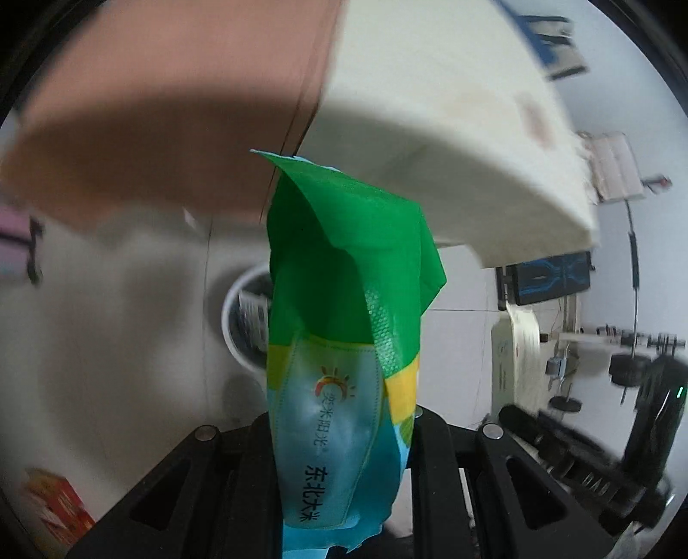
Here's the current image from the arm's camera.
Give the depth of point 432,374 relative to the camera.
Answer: 105.7 cm
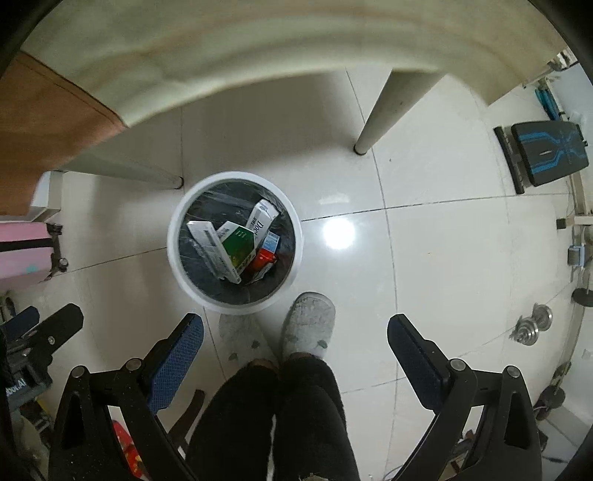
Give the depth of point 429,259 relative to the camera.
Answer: 63.7 cm
